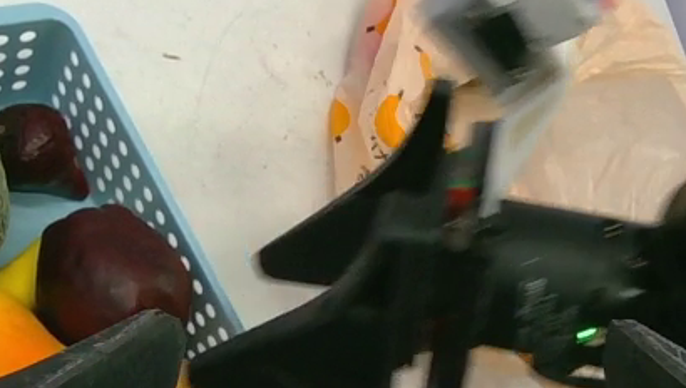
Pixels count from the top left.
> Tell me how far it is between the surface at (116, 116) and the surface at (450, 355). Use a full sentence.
The distance separating the surface at (116, 116) and the surface at (450, 355) is roughly 254 mm.
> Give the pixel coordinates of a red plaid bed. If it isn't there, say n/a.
n/a
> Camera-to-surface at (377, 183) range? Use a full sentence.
The distance from the camera to the surface at (377, 183) is 304 mm.
